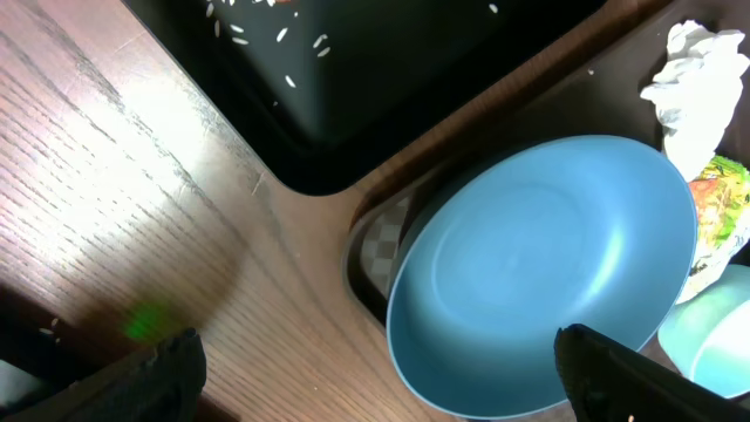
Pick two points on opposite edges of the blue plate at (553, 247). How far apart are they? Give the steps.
Actual size ≈ 19.7 cm
Edges: (398, 371), (681, 179)
Size in the image = √((681 - 398)² + (371 - 179)²) = 342 px
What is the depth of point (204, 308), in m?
0.240
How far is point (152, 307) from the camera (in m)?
0.231
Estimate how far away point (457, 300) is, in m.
0.272
